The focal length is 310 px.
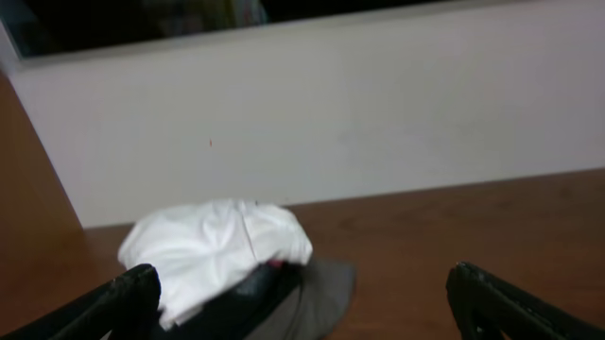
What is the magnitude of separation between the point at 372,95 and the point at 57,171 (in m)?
0.699

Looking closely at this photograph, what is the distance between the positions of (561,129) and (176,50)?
2.647 feet

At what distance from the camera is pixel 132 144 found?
64.7 cm

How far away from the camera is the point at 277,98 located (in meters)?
0.613

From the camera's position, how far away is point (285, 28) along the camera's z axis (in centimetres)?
56.5

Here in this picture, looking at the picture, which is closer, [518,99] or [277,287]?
[277,287]

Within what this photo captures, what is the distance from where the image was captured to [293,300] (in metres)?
0.364

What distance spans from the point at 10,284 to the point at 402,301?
69.7 cm

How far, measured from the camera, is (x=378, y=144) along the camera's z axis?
65.3 centimetres

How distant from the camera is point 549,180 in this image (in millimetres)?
657

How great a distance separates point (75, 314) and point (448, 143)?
2.284ft

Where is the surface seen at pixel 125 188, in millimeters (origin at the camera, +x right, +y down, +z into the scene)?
(-404, 40, 686)

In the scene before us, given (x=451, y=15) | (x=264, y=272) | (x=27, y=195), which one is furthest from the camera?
(x=27, y=195)

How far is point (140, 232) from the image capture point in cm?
38.8

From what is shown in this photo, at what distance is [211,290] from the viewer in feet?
1.005

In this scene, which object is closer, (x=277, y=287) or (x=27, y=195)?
(x=277, y=287)

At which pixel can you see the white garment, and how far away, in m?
[213,250], 0.341 m

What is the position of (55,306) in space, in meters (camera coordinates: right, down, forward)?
(-0.409, 0.222, 0.497)

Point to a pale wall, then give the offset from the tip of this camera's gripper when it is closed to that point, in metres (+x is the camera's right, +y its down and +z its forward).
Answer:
[379, 123], offset (0.155, -0.132, 0.540)
